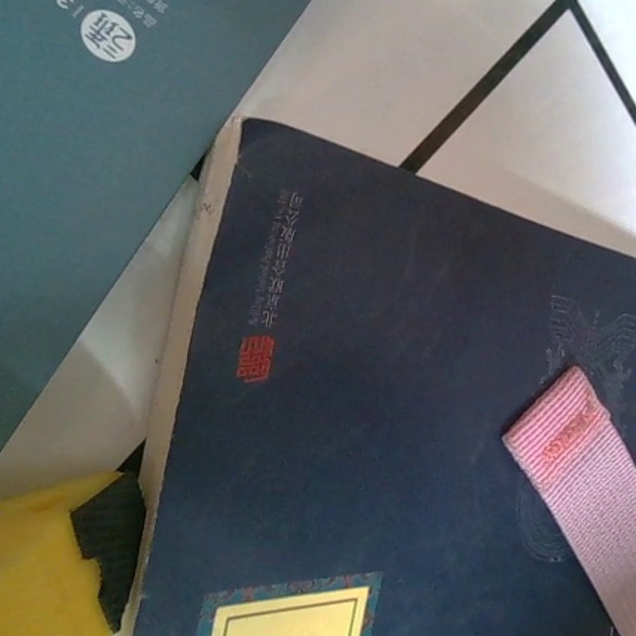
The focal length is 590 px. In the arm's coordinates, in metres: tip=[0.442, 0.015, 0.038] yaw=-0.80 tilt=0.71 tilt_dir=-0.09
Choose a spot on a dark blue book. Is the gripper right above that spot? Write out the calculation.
Dark blue book: at (378, 425)
Spot straight below the gripper: (357, 476)
Gap right in the picture ≈ 0.004 m
Gap up in the picture ≈ 0.009 m
Picture right, in the arm's axes = (cos(yaw), sin(yaw)) = (cos(-0.80), sin(-0.80)) = (0.697, -0.717)
Picture up, in the arm's axes = (-sin(yaw), cos(yaw)) = (0.717, 0.697)
Move = gap right × picture right + gap up × picture up = 0.004 × (0.697, -0.717) + 0.009 × (0.717, 0.697) = (0.009, 0.003) m
New position = tip + move = (0.442, 0.015) + (0.009, 0.003) = (0.451, 0.018) m
Distance to move = √(0.009² + 0.003²) = 0.009 m
Lined up (within 0.02 m)? 0.009 < 0.02, so yes
